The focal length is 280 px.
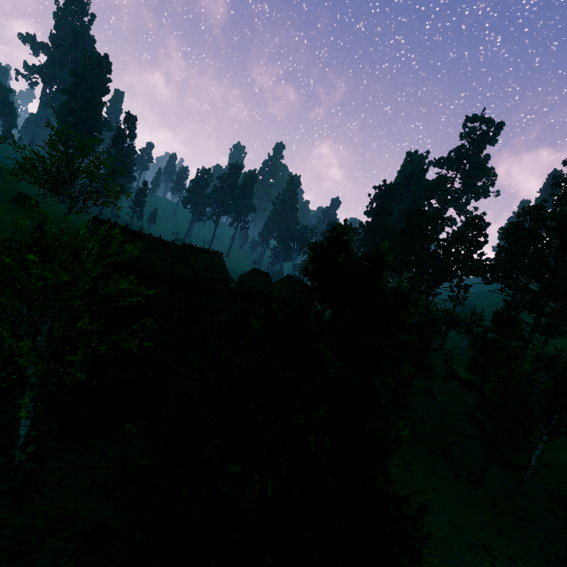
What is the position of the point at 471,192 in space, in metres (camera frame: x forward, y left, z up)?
(71.94, -47.77, 23.04)

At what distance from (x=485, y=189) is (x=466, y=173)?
11665mm

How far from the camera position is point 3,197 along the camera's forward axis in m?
50.8

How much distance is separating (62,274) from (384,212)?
247 ft

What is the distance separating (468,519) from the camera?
1759cm

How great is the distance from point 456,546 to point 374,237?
65.6 meters

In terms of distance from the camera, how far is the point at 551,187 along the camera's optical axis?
2100 inches

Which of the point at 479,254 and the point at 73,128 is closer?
the point at 479,254

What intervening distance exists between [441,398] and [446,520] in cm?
2643

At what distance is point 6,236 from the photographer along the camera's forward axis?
128ft

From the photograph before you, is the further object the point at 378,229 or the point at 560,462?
the point at 378,229

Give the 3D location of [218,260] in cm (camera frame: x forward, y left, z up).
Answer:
(6356, 1460, 507)

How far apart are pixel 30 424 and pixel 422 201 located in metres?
82.8

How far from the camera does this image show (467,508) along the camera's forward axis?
18672mm

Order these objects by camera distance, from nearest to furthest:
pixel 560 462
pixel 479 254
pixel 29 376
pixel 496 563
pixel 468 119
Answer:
pixel 29 376
pixel 496 563
pixel 560 462
pixel 479 254
pixel 468 119

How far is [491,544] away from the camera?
16203 mm

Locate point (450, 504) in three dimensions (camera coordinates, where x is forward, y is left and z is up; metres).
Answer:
(18.45, -10.87, -14.39)

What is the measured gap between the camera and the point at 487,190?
230 ft

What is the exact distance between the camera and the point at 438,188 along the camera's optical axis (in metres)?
68.2

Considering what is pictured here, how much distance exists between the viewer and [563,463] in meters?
25.8

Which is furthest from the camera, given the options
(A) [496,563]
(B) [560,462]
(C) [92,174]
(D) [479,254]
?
(D) [479,254]

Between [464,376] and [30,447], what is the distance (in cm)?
5166

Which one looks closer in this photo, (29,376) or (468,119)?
(29,376)
